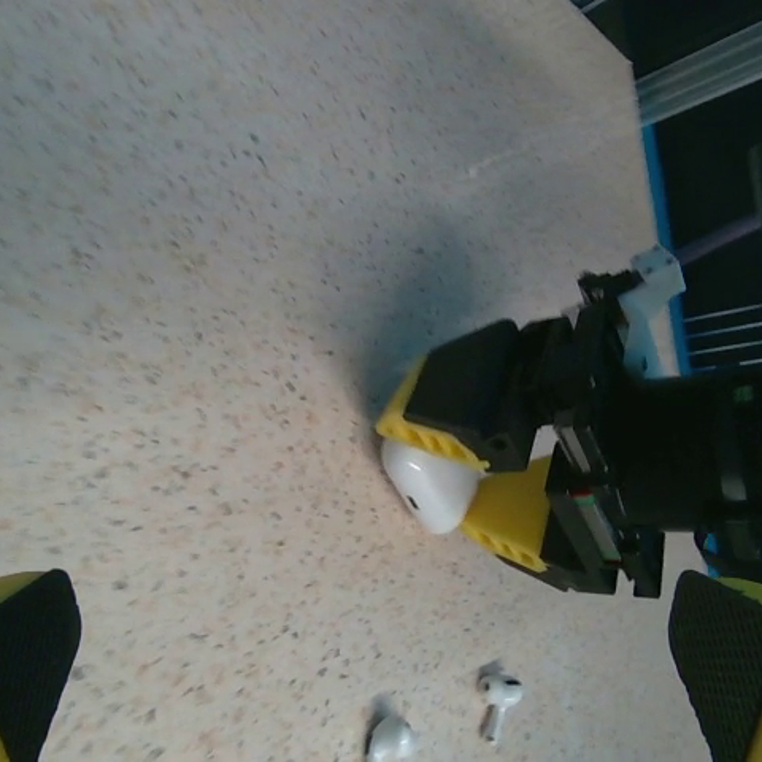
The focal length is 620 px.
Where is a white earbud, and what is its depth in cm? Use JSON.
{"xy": [388, 734], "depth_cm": 25.1}
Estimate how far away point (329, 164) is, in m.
0.29
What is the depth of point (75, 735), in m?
0.18
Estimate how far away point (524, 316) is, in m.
0.40
